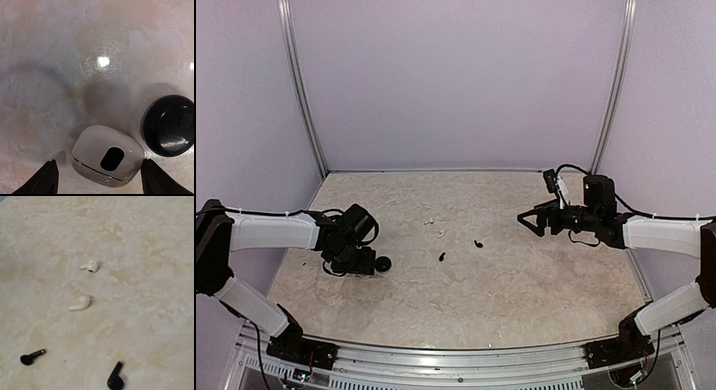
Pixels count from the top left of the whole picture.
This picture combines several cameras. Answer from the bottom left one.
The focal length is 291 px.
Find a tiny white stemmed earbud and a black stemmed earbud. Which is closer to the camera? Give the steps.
Tiny white stemmed earbud: at (89, 266), depth ≈ 41.4 cm
Black stemmed earbud: at (32, 357), depth ≈ 34.7 cm
Comparison: 34.7 < 41.4
Closer: black stemmed earbud
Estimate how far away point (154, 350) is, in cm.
29.6
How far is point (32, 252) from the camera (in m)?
0.509
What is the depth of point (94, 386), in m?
0.295
